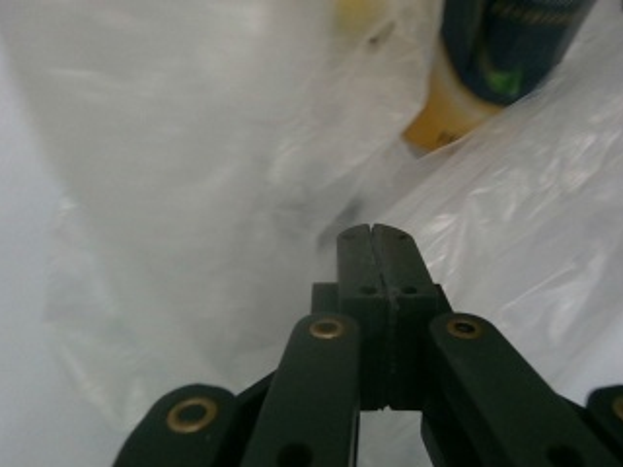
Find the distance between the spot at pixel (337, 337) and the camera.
Around 0.068 m.
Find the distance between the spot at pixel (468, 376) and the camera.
Around 0.058 m.
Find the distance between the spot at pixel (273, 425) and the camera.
Around 0.051 m.
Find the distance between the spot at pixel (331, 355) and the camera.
Around 0.064 m.
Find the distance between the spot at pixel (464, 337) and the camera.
Around 0.067 m.
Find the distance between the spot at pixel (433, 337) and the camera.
Around 0.068 m.
